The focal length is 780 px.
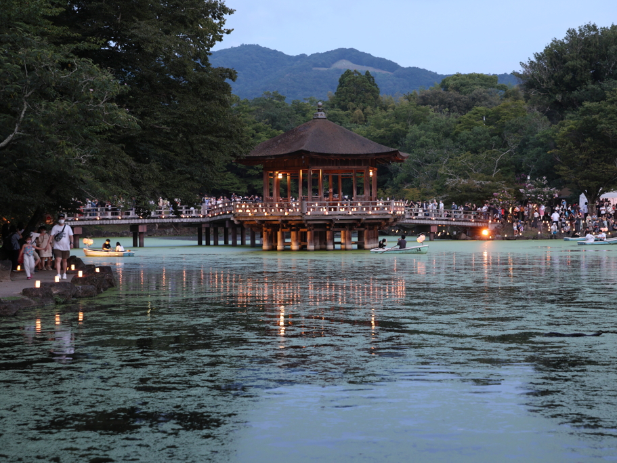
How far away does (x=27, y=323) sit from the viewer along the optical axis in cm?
1255

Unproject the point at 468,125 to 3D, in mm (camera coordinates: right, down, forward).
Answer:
(14279, -9439, 69533)

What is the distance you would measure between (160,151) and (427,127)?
152ft

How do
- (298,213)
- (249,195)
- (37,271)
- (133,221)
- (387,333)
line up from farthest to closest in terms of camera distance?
(249,195)
(133,221)
(298,213)
(37,271)
(387,333)

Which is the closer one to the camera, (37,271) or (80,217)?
(37,271)

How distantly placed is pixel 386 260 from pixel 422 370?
21.6 m

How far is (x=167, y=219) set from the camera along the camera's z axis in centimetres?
4677

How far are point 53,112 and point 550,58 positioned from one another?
50.0m

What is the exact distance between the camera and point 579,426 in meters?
6.33

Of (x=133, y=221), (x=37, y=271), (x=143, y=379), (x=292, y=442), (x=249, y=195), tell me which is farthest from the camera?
(x=249, y=195)

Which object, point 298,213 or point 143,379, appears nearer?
point 143,379

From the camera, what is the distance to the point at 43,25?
1965cm

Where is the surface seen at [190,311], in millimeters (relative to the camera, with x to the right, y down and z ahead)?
(-2155, 1461, 14264)

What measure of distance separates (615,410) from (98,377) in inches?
203

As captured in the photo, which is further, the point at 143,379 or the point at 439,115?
the point at 439,115

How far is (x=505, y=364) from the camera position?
8798 millimetres

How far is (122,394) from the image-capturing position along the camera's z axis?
754 cm

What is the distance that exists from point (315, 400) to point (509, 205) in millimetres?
48250

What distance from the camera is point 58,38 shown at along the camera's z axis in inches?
885

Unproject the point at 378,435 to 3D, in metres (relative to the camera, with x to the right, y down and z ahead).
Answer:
(0.55, 1.62, 6.19)

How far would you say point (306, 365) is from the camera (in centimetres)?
889

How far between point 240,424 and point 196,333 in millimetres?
5098

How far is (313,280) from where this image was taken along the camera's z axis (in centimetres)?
2078
